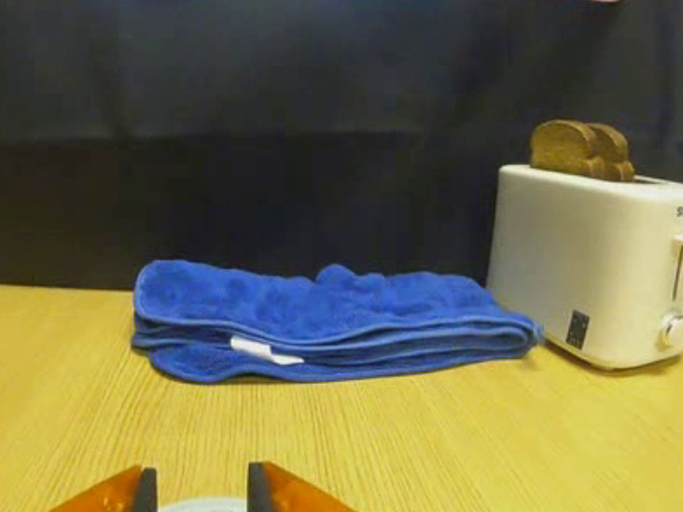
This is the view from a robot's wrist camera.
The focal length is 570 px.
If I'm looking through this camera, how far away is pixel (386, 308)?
51.1 cm
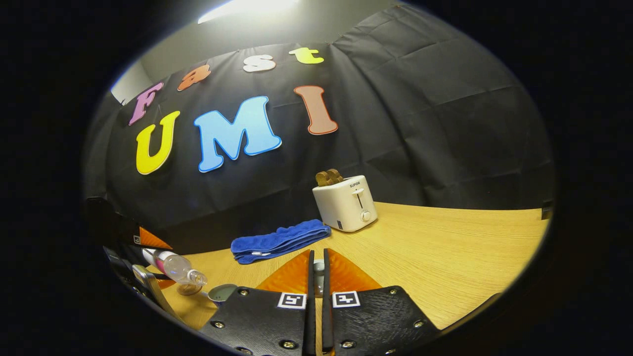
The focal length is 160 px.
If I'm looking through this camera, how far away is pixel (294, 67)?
76.7 cm
